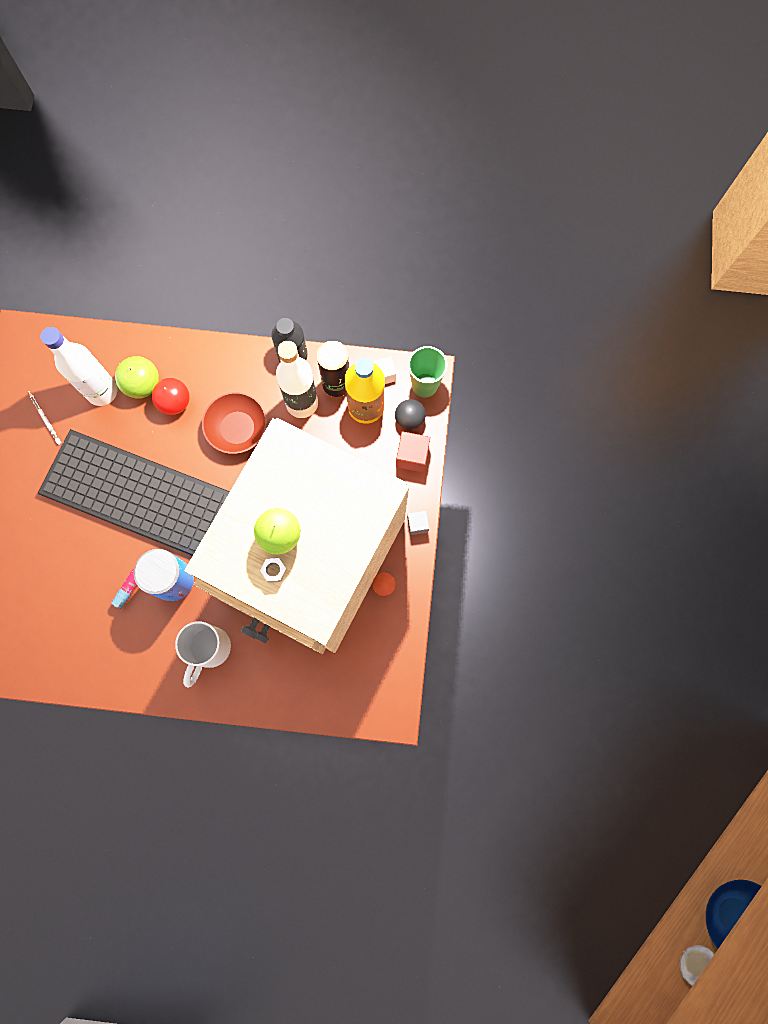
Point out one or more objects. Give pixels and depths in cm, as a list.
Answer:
- nut (268, 565): 113.3 cm
- ball (383, 584): 133.8 cm

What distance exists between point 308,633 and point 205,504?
38.9cm

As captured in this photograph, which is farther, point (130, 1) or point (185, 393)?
point (130, 1)

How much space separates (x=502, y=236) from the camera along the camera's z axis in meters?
2.422

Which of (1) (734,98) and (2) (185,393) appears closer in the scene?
(2) (185,393)

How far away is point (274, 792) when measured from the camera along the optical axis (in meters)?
2.058

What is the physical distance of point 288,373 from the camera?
1.278 metres

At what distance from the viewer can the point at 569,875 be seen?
2.015m

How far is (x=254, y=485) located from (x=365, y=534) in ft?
0.596

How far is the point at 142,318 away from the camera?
7.732 ft

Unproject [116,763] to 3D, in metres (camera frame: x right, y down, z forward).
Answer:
(-0.706, 0.664, 2.072)

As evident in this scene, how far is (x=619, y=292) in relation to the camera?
2.381 metres

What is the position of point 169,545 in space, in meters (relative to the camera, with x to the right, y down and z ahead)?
(-0.377, 0.059, 1.379)

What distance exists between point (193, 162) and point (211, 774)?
6.055 ft

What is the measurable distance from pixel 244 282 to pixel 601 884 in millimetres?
1956

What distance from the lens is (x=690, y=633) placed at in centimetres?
215.3

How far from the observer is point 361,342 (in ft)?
7.683

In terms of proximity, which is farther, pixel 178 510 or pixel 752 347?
pixel 752 347
